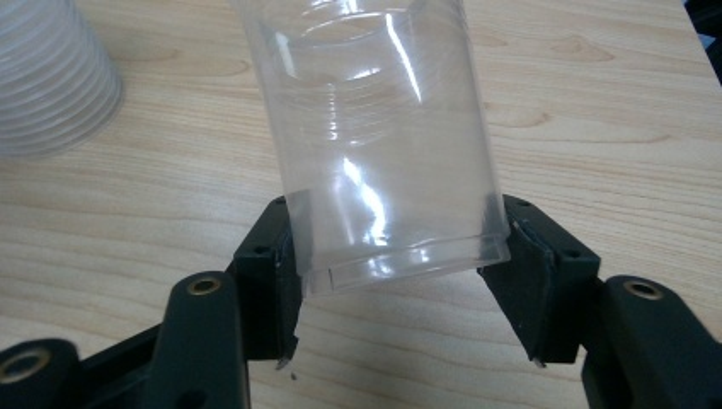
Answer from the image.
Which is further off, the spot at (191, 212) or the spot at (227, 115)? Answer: The spot at (227, 115).
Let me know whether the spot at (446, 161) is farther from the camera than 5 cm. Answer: Yes.
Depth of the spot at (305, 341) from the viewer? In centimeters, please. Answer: Roughly 13.5 cm.
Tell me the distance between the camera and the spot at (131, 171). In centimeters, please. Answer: Roughly 16.8 cm.
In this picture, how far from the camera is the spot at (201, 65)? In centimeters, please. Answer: Roughly 20.6 cm.
